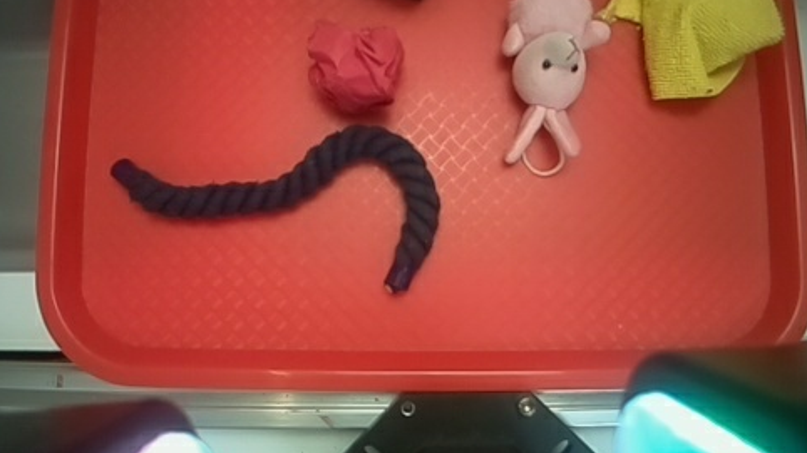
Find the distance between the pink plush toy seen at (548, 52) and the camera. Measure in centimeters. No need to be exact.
26
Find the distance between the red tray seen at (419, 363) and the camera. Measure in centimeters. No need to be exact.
28
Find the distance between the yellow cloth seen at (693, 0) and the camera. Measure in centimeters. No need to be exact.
27
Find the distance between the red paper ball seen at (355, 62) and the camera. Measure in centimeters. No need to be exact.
25
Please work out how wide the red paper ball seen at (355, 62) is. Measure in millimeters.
44
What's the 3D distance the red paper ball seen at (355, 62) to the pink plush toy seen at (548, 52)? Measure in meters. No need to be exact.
0.09
